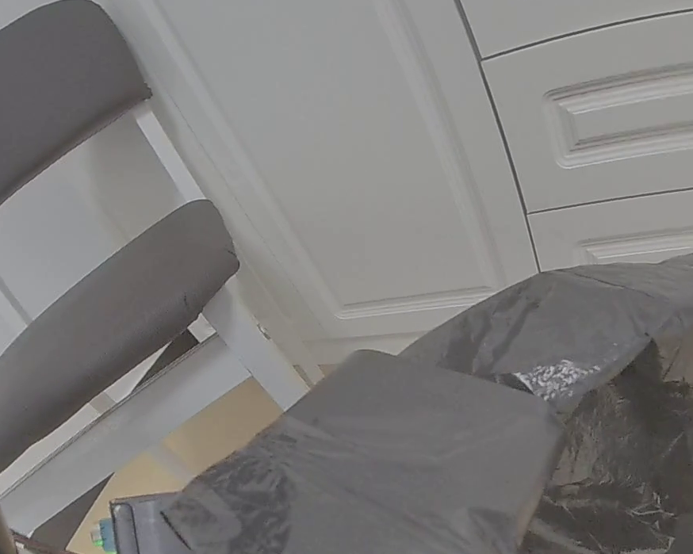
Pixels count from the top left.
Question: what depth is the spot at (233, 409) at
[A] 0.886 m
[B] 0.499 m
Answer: [A]

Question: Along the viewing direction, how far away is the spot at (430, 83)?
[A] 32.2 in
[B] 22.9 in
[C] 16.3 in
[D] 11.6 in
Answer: [C]

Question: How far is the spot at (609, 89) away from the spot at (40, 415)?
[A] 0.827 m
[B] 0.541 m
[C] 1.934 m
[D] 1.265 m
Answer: [B]

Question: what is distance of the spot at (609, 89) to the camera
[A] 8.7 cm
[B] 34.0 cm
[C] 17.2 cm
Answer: [B]

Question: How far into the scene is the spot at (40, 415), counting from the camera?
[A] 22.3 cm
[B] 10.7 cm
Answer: [A]

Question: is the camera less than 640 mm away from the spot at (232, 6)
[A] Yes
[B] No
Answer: [A]

